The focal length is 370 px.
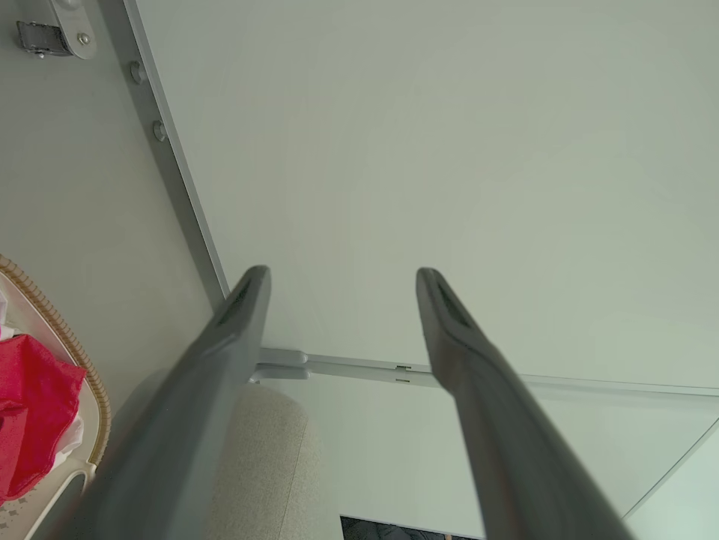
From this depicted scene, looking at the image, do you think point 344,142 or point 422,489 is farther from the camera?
point 422,489

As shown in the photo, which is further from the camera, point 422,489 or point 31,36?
point 422,489

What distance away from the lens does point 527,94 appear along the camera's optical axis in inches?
19.66

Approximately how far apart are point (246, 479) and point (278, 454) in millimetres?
62

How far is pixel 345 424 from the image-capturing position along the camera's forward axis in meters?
1.114

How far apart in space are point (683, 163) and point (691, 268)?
0.668ft

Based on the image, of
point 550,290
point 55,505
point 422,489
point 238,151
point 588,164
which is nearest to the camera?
point 55,505

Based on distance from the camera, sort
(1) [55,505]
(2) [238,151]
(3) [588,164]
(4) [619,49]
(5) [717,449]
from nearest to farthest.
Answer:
(1) [55,505], (4) [619,49], (3) [588,164], (2) [238,151], (5) [717,449]

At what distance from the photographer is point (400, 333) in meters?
0.841

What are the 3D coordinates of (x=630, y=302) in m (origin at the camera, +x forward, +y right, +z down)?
(0.689, 0.495, 0.059)

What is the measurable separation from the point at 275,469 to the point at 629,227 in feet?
2.201

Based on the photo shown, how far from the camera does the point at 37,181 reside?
1.441ft

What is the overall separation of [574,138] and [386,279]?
39.2 cm

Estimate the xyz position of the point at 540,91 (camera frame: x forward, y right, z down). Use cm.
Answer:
(49.4, 24.5, -24.2)

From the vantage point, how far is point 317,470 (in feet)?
2.057

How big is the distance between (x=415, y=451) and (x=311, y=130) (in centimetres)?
99.9

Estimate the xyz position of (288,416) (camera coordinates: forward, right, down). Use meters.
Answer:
(0.629, -0.122, 0.254)

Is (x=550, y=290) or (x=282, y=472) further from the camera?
(x=550, y=290)

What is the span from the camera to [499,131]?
21.13 inches

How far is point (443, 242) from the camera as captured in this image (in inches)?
26.51

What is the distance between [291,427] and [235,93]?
21.88 inches

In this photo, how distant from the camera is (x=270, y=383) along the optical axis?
101.9cm

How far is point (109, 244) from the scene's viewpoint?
0.567 metres
